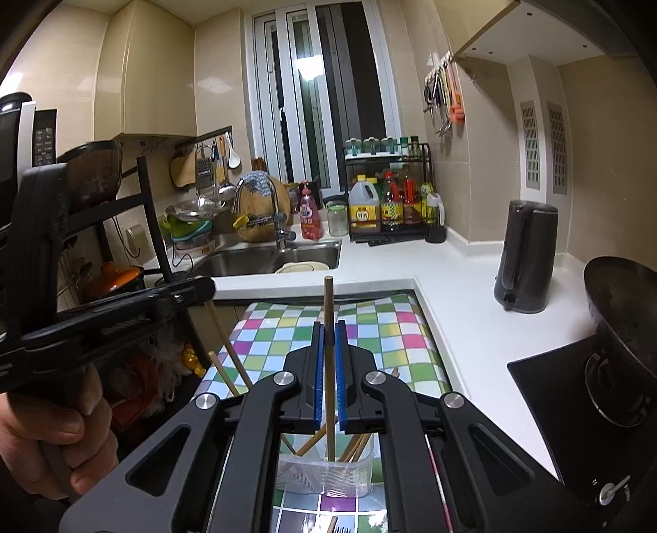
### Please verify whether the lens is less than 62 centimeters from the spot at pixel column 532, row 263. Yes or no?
Yes

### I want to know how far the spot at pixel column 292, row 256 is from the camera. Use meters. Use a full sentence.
The range from the camera to the spot at pixel column 292, row 256 is 1.147 meters.

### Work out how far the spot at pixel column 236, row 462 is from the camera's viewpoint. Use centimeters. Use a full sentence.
The distance between the lens and the spot at pixel column 236, row 462 is 4.5 centimeters.

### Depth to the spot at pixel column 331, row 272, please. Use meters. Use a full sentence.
Looking through the camera, the spot at pixel column 331, row 272 is about 0.819 meters away.

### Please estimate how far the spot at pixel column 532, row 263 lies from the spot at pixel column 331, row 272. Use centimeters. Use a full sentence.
The straight-line distance between the spot at pixel column 532, row 263 and the spot at pixel column 331, row 272 is 59.1 centimeters.

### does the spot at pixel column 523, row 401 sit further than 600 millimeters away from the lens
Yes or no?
No

